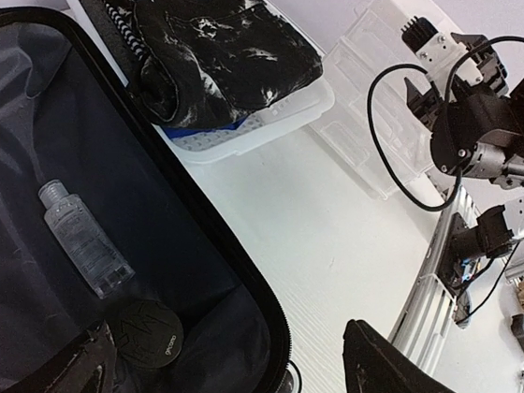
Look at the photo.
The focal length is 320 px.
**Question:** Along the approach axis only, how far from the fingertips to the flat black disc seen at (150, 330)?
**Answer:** The flat black disc seen at (150, 330) is 10.7 centimeters ahead.

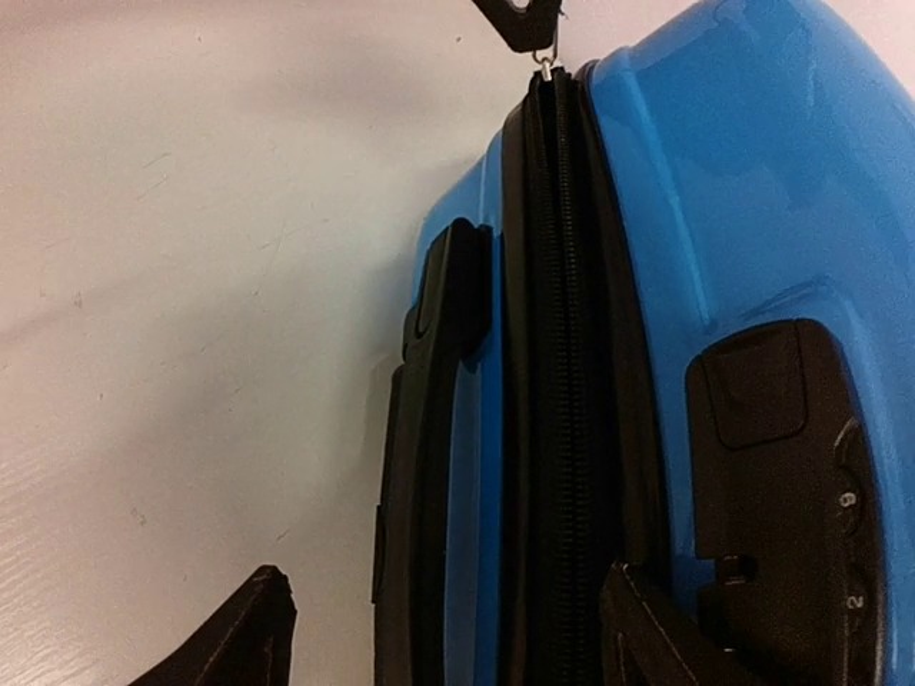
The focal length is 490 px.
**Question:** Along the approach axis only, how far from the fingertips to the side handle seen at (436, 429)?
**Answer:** The side handle seen at (436, 429) is 4.7 centimeters ahead.

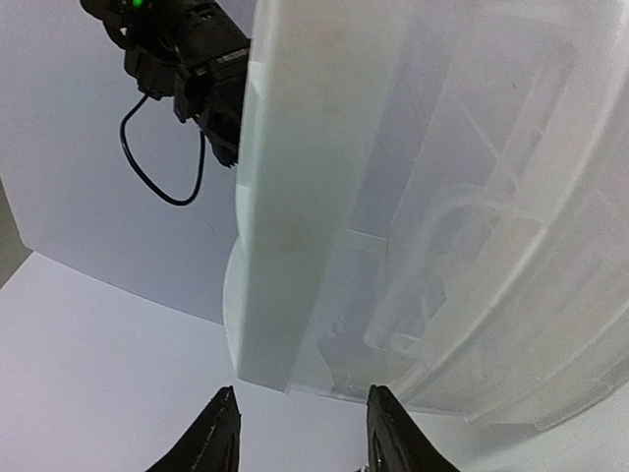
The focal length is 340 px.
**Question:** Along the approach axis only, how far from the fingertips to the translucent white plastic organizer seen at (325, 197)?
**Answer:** The translucent white plastic organizer seen at (325, 197) is 2.6 centimeters ahead.

